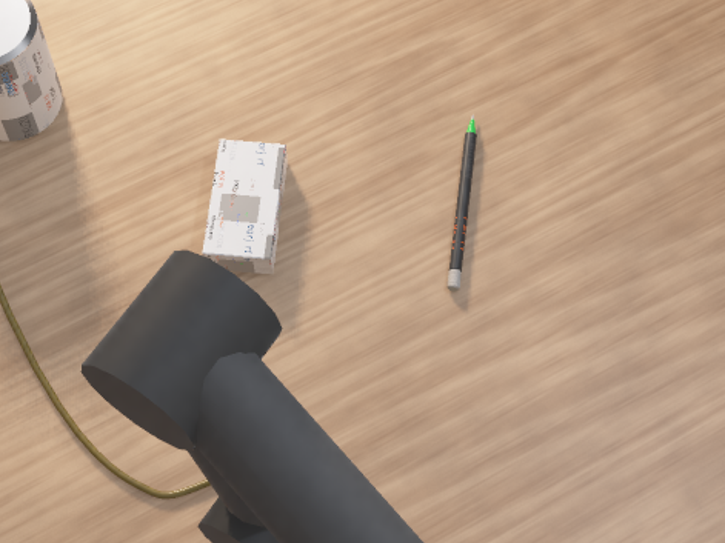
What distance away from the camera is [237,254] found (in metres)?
1.117

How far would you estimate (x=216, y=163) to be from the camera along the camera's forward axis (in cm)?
114.9

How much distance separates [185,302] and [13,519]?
431mm

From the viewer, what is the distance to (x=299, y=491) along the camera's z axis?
0.675 metres

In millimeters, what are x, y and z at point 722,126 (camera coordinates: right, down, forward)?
(284, -114, 1194)

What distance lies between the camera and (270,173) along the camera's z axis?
1.145m

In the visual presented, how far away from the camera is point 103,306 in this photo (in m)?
1.130

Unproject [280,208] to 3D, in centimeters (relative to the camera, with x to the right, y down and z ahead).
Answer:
(-6.1, -4.7, 115.9)

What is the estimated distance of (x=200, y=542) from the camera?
3.464ft

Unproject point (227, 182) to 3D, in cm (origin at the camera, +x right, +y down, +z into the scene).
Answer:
(-10.0, -6.6, 114.2)

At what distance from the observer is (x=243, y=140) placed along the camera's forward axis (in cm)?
118.8

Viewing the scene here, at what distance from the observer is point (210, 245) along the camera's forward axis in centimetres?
112.0

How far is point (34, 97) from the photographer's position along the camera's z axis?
1147mm
